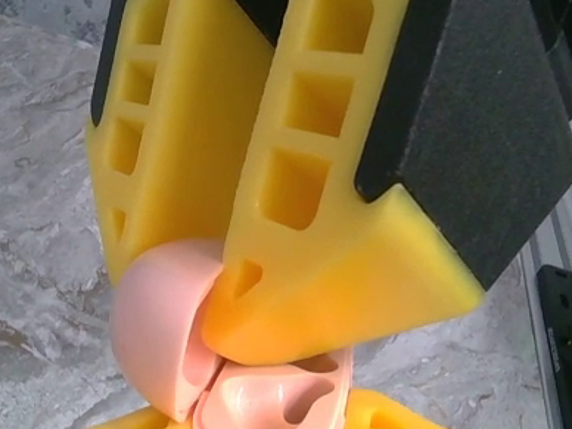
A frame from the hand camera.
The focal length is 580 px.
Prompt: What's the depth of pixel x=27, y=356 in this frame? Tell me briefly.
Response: The z-distance from the camera to pixel x=27, y=356 is 33.6 cm.

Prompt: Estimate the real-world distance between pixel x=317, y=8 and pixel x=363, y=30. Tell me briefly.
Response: The actual distance between pixel x=317, y=8 and pixel x=363, y=30 is close to 0.6 cm.

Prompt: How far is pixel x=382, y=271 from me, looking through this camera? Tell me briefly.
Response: The distance from the camera to pixel x=382, y=271 is 6.6 cm.

